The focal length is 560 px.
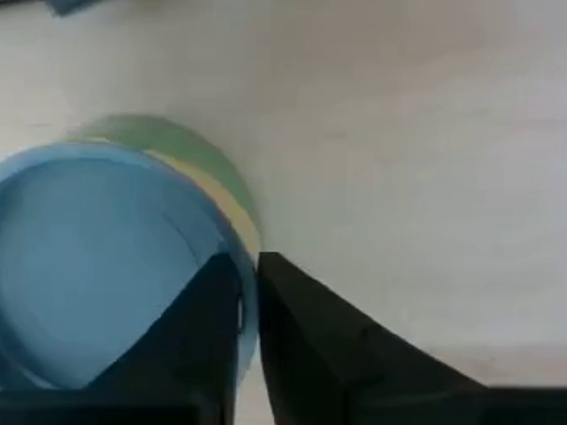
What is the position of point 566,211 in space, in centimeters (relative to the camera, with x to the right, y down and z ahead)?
(6.0, 0.0, 13.0)

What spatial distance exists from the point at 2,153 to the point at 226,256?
0.071 metres

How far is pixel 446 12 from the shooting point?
119 millimetres

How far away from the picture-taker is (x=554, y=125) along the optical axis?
0.410 ft

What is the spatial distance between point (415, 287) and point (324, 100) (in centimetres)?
4.9

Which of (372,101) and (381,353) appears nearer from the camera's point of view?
(381,353)

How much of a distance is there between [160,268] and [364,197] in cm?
5.0

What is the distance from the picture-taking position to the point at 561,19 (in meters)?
0.118

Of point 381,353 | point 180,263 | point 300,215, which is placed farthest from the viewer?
point 300,215

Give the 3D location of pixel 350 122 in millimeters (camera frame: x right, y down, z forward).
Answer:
(14, -20, 127)

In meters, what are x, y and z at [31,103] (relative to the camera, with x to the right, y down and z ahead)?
(-0.062, -0.027, 0.128)

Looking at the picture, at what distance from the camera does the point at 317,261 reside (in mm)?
137

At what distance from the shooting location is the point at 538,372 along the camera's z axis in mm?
143

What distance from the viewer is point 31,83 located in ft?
0.414

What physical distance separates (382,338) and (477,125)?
0.069 metres

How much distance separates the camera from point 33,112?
0.421ft

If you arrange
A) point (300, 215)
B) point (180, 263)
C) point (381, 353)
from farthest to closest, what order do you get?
point (300, 215)
point (180, 263)
point (381, 353)

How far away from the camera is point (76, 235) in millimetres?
109

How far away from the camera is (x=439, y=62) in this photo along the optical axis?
0.122m

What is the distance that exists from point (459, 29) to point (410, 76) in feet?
0.043

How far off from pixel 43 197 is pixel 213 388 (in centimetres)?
6.7

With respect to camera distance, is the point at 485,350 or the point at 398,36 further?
the point at 485,350
